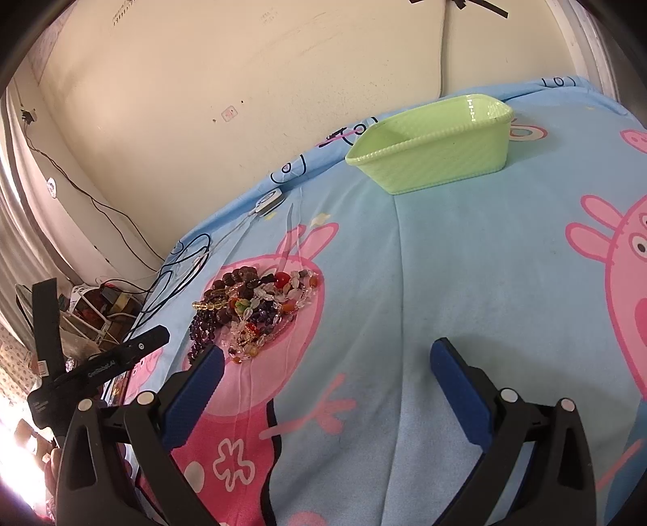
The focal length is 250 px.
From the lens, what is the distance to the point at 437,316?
0.125 m

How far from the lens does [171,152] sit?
18.47 inches

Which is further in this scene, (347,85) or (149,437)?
(347,85)

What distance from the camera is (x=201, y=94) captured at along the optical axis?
0.370 metres

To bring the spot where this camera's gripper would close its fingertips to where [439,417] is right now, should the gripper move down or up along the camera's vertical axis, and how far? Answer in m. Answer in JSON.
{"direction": "down", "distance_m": 0.026}

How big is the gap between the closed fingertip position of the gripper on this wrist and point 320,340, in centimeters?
3.2

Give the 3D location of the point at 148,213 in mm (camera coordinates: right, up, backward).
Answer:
(-546, 194, -606)

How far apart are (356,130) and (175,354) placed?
448 mm

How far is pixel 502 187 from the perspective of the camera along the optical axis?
0.520 ft

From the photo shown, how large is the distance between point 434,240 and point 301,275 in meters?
0.118

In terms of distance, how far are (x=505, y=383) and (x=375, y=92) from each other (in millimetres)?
465

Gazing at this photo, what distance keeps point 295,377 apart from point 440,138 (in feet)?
0.683

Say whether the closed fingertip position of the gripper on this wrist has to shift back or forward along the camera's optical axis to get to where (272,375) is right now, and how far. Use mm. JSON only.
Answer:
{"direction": "forward", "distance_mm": 31}

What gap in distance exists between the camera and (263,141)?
1.465ft

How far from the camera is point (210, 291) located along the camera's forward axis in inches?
11.62

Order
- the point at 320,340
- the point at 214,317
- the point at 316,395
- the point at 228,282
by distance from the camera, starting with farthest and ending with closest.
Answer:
1. the point at 228,282
2. the point at 214,317
3. the point at 320,340
4. the point at 316,395

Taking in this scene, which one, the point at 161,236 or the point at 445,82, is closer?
the point at 445,82

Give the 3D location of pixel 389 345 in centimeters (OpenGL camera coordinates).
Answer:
(3.5, -3.8, -13.0)

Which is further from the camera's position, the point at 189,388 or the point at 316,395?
the point at 316,395

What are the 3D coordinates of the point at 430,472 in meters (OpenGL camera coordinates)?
(0.044, -0.082, -0.073)

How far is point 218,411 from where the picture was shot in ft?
0.526

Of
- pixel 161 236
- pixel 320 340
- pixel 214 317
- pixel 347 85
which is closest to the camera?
pixel 320 340

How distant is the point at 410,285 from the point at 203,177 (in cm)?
56.3

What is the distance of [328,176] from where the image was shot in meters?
0.392

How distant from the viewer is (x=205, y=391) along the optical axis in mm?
86

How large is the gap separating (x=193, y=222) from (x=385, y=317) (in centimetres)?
64.4

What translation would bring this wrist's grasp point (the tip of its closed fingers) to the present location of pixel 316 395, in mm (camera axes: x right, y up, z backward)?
(-6, -32, -2)
